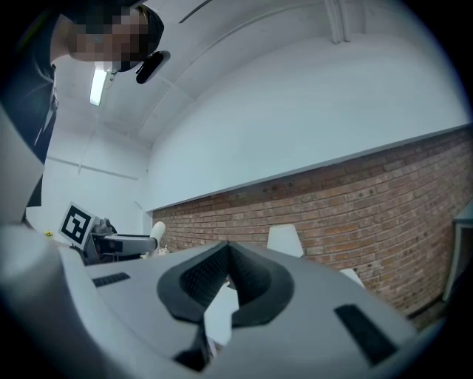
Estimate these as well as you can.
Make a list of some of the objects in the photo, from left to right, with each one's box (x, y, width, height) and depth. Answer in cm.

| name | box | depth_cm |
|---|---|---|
| white chair | [143, 221, 26, 37] | 19.7 |
| white chair | [267, 224, 37, 33] | 52.4 |

